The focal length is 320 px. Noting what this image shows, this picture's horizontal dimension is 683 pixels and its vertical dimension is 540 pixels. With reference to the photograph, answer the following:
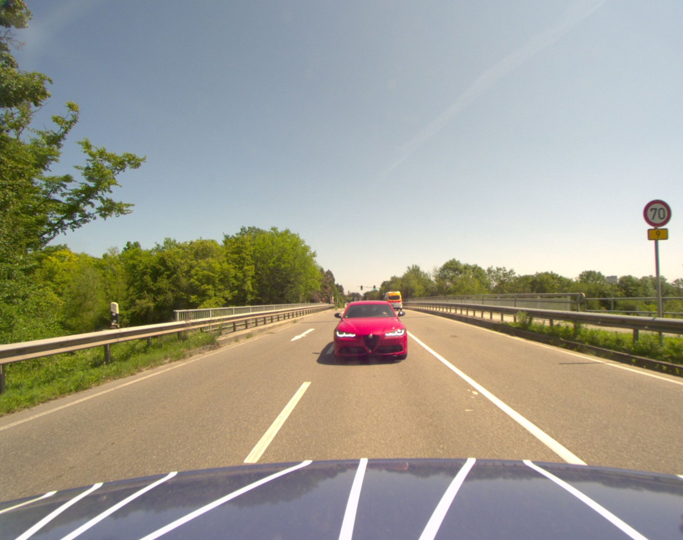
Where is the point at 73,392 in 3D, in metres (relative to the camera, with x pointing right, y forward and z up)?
(-4.66, 5.74, -2.15)

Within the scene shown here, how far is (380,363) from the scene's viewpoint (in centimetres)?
769

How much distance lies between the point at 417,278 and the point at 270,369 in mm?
65780

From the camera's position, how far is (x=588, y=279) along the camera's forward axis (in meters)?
69.2

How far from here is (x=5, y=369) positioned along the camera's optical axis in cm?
506

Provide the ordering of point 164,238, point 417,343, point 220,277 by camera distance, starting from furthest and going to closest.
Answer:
point 164,238 > point 220,277 > point 417,343

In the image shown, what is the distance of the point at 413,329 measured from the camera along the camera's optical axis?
50.1 ft

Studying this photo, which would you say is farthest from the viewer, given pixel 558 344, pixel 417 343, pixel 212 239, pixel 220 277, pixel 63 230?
pixel 212 239

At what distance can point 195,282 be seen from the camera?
1757 inches

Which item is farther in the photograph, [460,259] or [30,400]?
[460,259]

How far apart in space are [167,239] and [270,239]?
31457 millimetres

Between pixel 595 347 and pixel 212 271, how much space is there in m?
44.5

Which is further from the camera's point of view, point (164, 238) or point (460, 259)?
point (164, 238)

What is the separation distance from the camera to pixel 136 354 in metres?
8.20

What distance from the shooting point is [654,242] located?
6275 mm

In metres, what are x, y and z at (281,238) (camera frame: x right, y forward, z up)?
(-9.85, 55.13, 5.04)

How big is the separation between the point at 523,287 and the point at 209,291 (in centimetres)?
6004

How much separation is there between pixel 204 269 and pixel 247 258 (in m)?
6.33

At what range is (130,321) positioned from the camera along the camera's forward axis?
45.9 meters

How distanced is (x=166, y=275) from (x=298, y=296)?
20.4 meters

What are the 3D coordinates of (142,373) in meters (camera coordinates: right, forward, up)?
(-4.50, 7.43, -2.38)

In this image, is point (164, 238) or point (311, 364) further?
point (164, 238)

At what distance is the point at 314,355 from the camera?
9253mm
